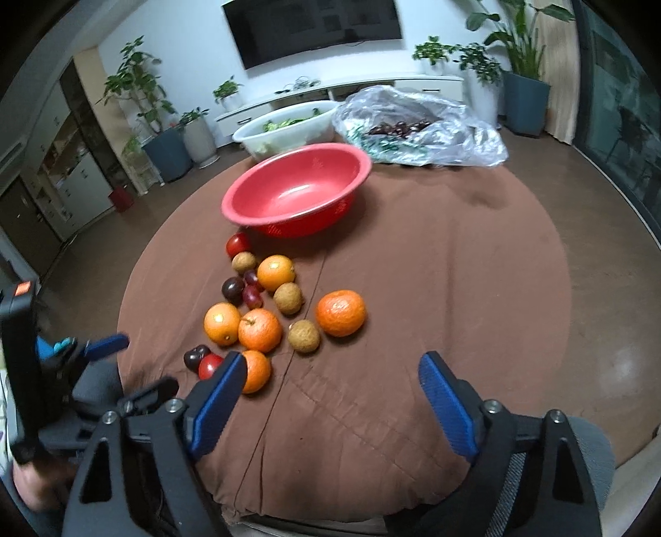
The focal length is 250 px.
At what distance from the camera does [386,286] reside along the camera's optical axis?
229 millimetres

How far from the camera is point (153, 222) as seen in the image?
1620 mm

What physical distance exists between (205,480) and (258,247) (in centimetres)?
26.3

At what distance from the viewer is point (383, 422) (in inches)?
6.23

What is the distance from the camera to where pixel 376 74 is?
1.47 m

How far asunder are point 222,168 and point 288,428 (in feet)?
7.24

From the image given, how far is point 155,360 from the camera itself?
0.23m

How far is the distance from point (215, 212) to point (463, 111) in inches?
17.22

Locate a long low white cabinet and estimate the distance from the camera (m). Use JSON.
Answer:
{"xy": [430, 86], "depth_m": 1.296}

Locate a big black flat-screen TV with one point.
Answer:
(313, 29)

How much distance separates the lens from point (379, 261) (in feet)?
0.81

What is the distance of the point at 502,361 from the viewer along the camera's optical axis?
16.1cm

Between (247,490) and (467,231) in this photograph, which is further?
(467,231)

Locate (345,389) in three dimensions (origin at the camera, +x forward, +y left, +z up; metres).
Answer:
(0.179, -0.011, -0.077)

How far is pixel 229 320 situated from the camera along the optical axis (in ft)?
0.69

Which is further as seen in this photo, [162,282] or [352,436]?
[162,282]

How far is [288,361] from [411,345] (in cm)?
10.1

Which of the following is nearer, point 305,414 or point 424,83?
point 305,414

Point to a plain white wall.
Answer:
[186, 45]

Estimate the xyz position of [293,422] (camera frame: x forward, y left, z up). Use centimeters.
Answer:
(17.0, 2.8, -10.2)
